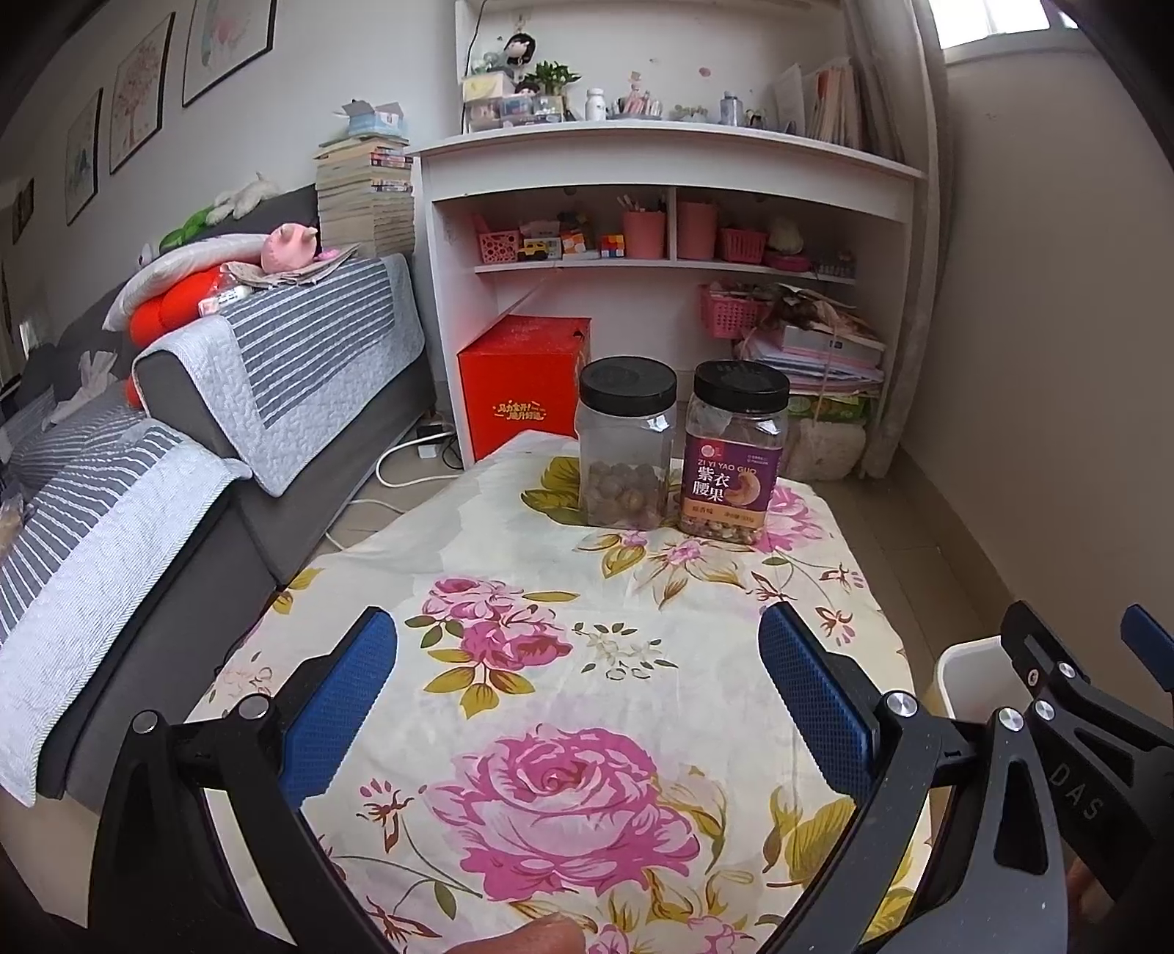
how wide is the purple label, more than 4.6 cm?
A) No
B) Yes
-> B
Please identify which of the red box and the purple label is nearest the camera.
A) the purple label
B) the red box
-> A
Camera-to-striped grey cover seen at (x=299, y=336) range?
A) 40.5 cm
B) 69.1 cm
C) 23.8 cm
-> B
